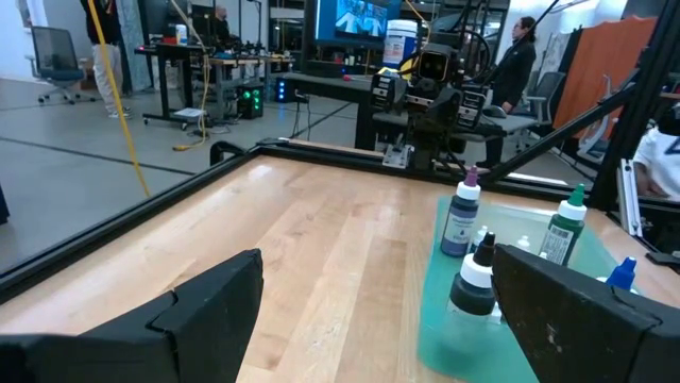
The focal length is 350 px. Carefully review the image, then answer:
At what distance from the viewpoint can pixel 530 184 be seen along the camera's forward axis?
31.62 inches

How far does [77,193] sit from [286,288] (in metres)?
2.527

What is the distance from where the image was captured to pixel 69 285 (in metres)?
0.345

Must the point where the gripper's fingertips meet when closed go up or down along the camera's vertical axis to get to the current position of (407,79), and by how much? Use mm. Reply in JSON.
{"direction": "up", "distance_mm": 218}

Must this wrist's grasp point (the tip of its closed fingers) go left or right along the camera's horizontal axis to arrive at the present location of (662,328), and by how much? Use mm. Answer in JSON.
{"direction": "right", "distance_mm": 44}

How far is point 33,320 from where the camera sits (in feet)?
0.981

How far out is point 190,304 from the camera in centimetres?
6.8

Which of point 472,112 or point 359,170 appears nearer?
point 472,112

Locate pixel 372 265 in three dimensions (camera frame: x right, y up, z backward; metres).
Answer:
(0.038, -0.090, -0.441)

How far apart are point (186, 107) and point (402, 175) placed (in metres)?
3.857

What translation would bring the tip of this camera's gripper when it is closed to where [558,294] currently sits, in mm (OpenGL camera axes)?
(38, -3, 33)

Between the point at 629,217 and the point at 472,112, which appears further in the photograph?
the point at 629,217

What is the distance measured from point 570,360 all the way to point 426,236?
1.517ft

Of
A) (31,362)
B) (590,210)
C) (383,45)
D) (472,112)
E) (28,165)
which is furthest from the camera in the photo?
(28,165)

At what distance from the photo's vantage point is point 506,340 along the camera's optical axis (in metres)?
0.336

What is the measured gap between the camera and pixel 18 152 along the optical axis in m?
2.821

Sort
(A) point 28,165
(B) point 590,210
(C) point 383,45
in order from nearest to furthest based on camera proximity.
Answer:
1. (B) point 590,210
2. (C) point 383,45
3. (A) point 28,165

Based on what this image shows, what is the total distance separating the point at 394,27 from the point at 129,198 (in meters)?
1.981

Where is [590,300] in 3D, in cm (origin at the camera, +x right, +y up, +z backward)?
(4.9, -2.1, -6.8)

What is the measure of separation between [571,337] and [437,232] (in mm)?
467

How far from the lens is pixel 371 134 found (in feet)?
3.849

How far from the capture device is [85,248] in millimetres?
395

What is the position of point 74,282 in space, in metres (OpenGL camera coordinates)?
(-0.275, -0.089, -0.349)

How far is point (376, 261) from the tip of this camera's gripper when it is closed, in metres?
0.349

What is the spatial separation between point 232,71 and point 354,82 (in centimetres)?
320.3

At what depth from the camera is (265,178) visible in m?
0.692

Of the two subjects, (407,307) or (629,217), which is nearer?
(407,307)
